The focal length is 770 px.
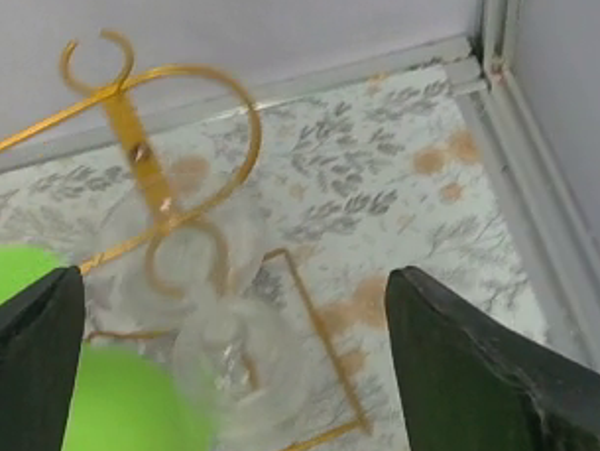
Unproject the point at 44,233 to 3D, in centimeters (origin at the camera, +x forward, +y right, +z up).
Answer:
(71.5, -24.2, -0.8)

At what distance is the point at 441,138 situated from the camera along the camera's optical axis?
2.319 feet

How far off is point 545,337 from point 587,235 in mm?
101

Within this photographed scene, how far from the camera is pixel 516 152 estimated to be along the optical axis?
70.1 centimetres

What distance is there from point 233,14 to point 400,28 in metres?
0.173

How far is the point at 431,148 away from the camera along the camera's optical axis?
2.309 ft

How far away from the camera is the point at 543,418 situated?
0.079m

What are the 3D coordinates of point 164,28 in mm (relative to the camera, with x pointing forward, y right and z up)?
(694, -125, 181)

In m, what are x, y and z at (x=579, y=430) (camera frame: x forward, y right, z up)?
(0.073, 0.025, -0.019)

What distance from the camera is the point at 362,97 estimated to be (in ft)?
2.437

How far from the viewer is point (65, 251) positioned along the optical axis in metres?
0.703

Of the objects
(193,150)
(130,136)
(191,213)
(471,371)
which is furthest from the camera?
(193,150)

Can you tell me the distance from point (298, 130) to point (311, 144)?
22 mm

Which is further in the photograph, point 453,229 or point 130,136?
point 453,229

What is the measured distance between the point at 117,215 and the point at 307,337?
218 millimetres

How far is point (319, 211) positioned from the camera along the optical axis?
2.255 ft

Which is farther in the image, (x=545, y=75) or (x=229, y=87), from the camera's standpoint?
(x=229, y=87)

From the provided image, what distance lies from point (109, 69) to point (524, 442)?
2.283ft

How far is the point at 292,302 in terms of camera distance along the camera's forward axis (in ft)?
2.124

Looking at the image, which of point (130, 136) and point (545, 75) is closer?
point (130, 136)

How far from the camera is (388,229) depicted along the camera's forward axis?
669mm

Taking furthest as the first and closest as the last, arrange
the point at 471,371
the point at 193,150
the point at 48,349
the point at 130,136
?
the point at 193,150 → the point at 130,136 → the point at 48,349 → the point at 471,371

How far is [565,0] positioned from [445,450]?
0.558 meters
